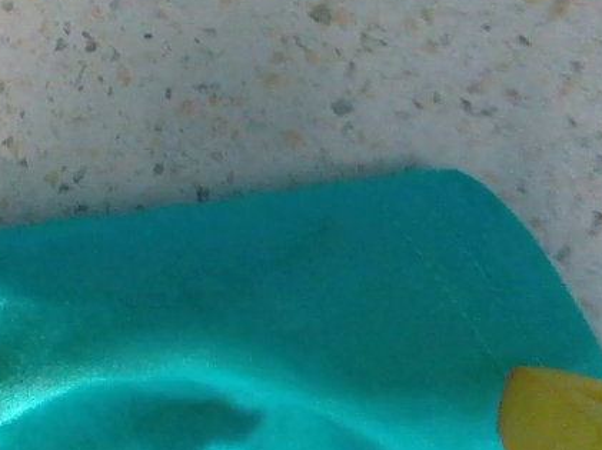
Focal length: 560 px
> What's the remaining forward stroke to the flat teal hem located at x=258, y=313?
approx. 0.013 m
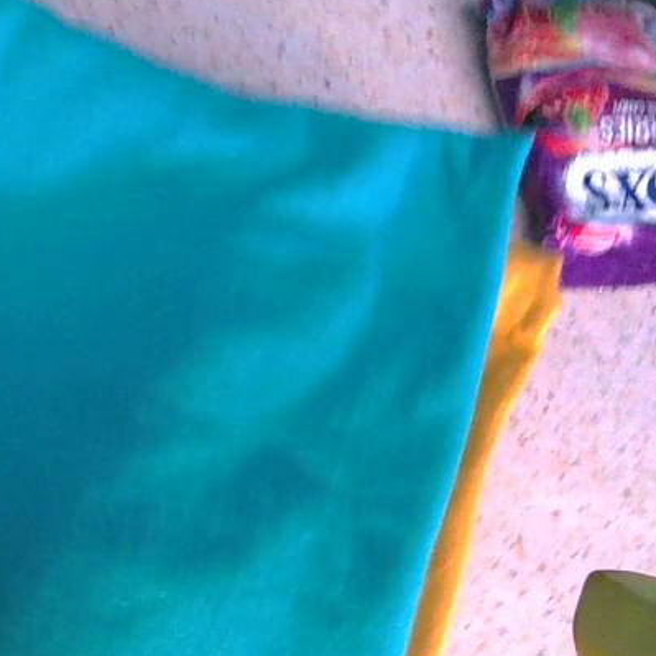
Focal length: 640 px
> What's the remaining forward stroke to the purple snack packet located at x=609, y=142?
approx. 0.245 m
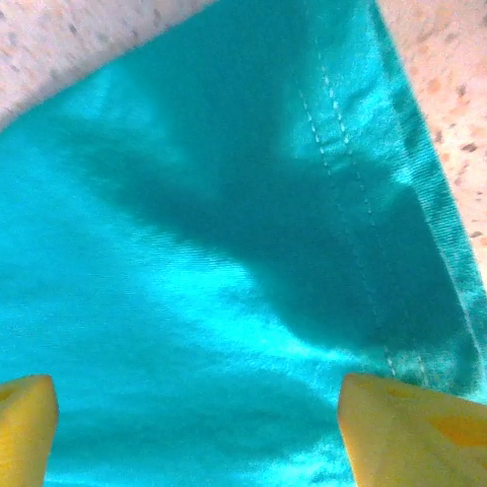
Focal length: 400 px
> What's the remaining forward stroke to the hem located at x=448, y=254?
approx. 0.018 m
